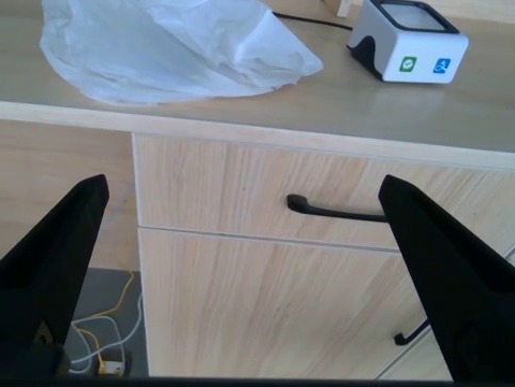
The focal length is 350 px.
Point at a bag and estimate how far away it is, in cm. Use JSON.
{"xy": [167, 48], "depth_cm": 27.8}
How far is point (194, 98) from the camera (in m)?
0.32
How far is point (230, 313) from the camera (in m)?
0.53
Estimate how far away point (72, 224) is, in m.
0.10
